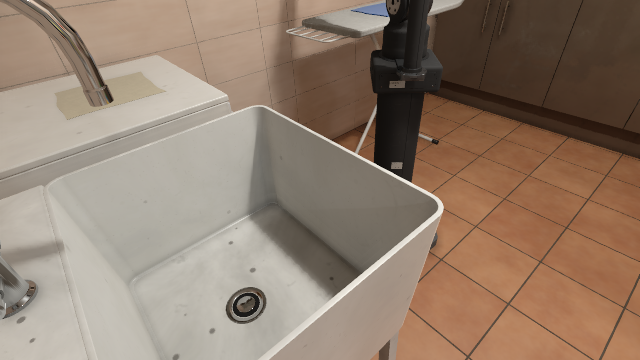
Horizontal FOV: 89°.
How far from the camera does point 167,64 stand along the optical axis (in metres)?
1.199

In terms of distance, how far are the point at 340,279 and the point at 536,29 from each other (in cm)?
219.0

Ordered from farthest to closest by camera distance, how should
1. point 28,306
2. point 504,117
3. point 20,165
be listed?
point 504,117 → point 20,165 → point 28,306

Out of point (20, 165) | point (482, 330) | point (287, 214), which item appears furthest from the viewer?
point (482, 330)

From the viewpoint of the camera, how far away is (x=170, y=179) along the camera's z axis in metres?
0.772

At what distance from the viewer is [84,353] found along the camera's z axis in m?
0.355

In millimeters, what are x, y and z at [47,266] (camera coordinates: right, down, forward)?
(-379, 120, 454)

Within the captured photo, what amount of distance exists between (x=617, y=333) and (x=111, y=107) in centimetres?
183.8

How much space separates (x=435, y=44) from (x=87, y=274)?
2.760 metres

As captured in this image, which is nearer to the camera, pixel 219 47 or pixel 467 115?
pixel 219 47

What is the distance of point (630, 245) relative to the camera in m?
1.482

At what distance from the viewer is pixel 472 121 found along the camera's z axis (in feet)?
8.111

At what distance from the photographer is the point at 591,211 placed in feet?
5.455

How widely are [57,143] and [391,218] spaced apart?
0.776 meters

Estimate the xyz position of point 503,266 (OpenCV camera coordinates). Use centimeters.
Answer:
(80.3, 37.9, 142.9)

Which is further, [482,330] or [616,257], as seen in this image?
[616,257]

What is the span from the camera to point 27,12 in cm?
30.5

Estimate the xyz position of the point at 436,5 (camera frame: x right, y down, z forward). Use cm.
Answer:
(58.6, -87.8, 164.2)

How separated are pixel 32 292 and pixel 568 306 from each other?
161.8cm

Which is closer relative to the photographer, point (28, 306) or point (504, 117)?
point (28, 306)

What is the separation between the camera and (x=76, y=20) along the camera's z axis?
117.0 centimetres

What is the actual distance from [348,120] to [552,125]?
1.416m

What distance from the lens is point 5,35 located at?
107.1 centimetres
